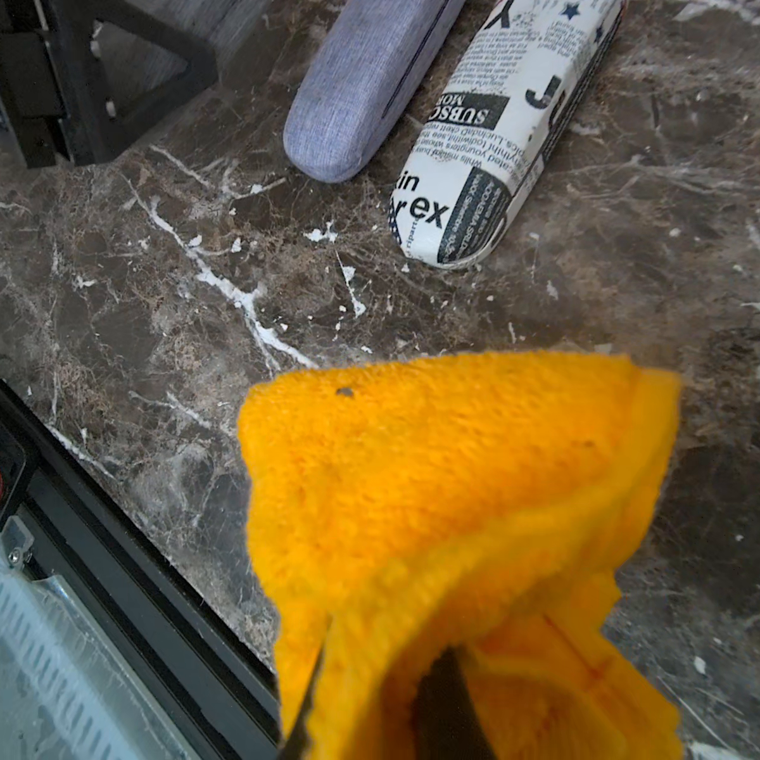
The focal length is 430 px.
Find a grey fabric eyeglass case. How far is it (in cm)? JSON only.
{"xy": [385, 38], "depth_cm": 22.5}
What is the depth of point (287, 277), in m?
0.273
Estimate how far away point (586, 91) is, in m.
0.219
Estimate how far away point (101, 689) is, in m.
0.276
